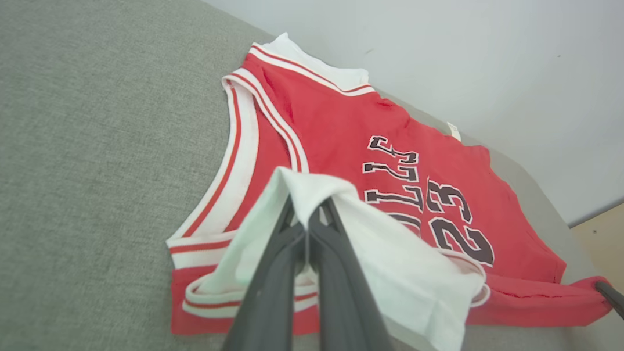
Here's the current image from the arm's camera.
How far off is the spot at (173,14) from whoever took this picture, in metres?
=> around 0.28 m
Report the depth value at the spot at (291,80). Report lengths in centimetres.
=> around 28 cm
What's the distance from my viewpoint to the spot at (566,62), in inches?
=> around 25 in
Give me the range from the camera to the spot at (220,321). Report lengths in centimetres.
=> around 14 cm
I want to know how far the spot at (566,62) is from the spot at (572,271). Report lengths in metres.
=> around 0.49 m
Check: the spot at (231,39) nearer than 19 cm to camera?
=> no
